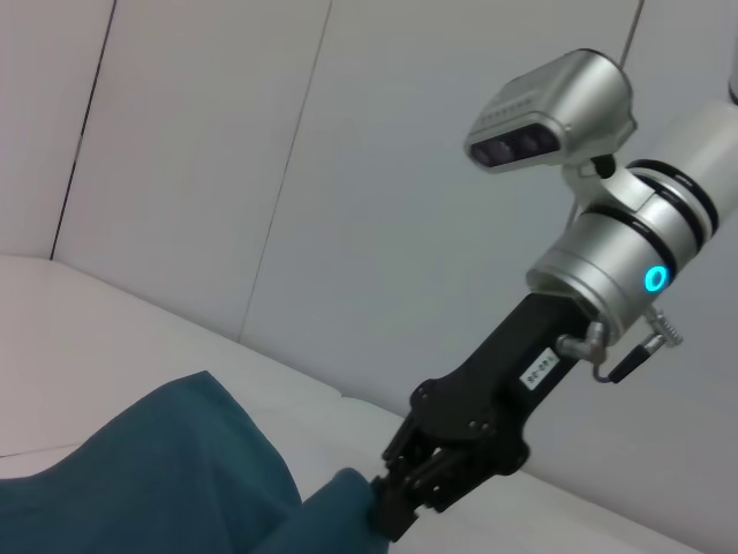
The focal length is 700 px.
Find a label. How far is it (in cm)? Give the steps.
Pixel: (547, 360)
Endpoints: (526, 384), (554, 352)
Span in pixels = sqrt((554 - 526)^2 + (384 - 352)^2) = 43 px
Physical span: about 2.4 cm
Distance = focal length * physical span / span in pixels = 700 * 2.4 / 43 = 39.1 cm
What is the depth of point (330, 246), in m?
0.902
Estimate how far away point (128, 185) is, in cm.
106.7
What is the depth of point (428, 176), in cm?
83.9
